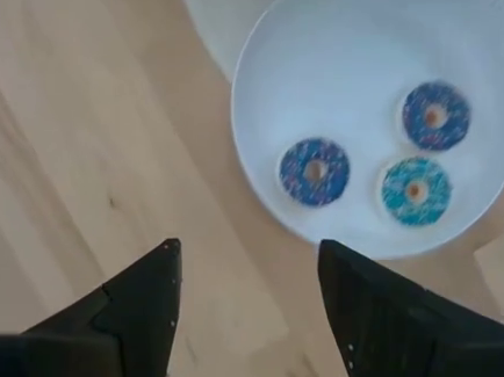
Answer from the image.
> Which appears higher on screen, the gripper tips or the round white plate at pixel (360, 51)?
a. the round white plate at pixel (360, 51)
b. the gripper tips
a. the round white plate at pixel (360, 51)
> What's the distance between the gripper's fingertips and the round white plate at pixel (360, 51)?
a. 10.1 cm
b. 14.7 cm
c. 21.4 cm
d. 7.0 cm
c. 21.4 cm
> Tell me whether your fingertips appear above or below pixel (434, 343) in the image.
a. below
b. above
b. above
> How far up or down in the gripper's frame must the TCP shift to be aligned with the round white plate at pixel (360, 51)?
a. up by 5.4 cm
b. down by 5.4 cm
a. up by 5.4 cm
